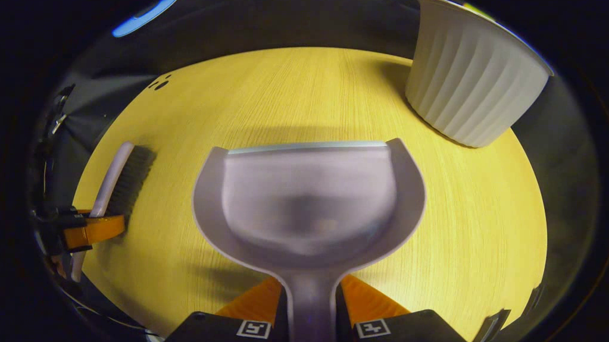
What distance is the spot at pixel x=298, y=57 from the camera at?
A) 54 millimetres
B) 195 millimetres
C) 368 millimetres
D) 103 millimetres
Answer:
C
Depth reading at the spot at pixel x=353, y=222?
A) 58 millimetres
B) 36 millimetres
C) 154 millimetres
D) 95 millimetres
Answer:
C
Of the spot at pixel x=329, y=94 and the spot at pixel x=287, y=188, which has the smaller depth?
A) the spot at pixel x=329, y=94
B) the spot at pixel x=287, y=188
Answer:
B
